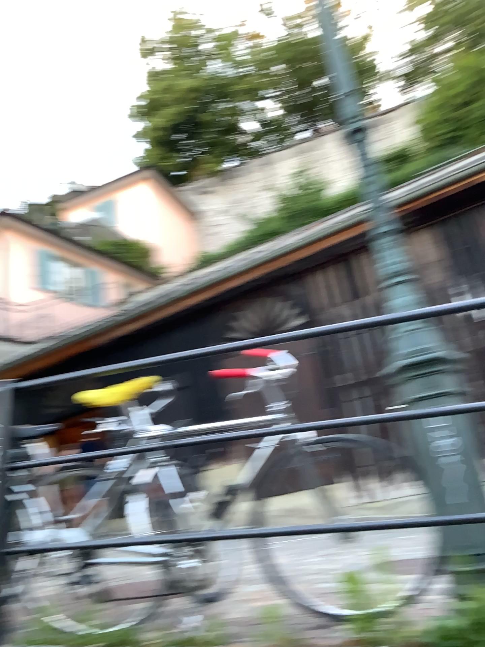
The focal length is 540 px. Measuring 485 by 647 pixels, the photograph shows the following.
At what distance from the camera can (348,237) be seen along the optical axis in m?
2.20

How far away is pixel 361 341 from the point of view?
1.90 metres

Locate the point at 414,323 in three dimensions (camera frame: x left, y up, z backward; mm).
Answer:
(-603, -24, -1878)

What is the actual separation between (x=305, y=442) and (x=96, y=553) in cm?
96

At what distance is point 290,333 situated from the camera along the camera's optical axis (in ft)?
6.08

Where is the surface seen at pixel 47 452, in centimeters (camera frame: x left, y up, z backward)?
(72, -50, -200)

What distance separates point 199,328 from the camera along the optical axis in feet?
6.85

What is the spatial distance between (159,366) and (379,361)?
782 millimetres

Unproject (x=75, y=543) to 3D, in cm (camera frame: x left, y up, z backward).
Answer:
(65, -89, -212)

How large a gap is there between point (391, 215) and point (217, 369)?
918mm

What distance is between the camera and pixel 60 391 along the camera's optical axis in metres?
2.08

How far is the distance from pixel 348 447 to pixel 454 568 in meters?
0.48

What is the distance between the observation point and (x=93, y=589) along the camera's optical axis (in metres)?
2.88

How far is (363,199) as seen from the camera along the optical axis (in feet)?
7.21

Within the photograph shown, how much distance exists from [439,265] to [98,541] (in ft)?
5.32

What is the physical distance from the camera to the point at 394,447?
1.85 metres

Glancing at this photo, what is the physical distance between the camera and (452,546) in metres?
1.71
